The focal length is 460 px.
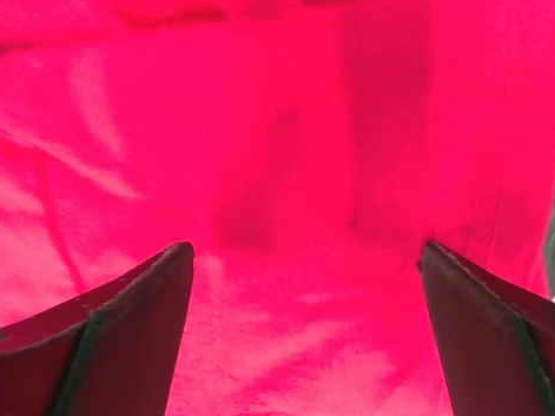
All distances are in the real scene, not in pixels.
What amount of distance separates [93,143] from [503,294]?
5.40 inches

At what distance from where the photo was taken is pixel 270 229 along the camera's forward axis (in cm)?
15.9

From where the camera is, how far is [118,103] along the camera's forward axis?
0.157m

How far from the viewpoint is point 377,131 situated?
0.455 feet

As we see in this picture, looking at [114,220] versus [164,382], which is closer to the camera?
[164,382]

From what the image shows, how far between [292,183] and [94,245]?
3.26 inches

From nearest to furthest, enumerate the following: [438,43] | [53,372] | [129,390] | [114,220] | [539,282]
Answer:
[53,372] → [129,390] → [438,43] → [539,282] → [114,220]

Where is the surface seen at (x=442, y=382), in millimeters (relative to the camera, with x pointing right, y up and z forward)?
(60, -63, 164)

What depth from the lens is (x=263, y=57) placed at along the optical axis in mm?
141

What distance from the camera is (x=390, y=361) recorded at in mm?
168

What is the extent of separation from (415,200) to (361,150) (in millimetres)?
23

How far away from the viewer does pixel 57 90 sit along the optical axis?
0.526ft

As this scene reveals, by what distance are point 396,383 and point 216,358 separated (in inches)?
2.80

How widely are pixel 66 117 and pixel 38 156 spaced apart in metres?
0.022

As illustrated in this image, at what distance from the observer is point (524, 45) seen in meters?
0.121

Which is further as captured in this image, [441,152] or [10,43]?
[10,43]

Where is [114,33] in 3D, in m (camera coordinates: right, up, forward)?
(-0.053, 0.057, 0.152)

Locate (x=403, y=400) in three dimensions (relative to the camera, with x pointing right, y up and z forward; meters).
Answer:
(0.047, -0.072, 0.171)

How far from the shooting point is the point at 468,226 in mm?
143

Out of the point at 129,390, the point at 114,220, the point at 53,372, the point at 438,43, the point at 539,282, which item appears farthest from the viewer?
the point at 114,220

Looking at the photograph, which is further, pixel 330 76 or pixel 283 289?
pixel 283 289

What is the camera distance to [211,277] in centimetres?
17.2

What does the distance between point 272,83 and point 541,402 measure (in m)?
0.109
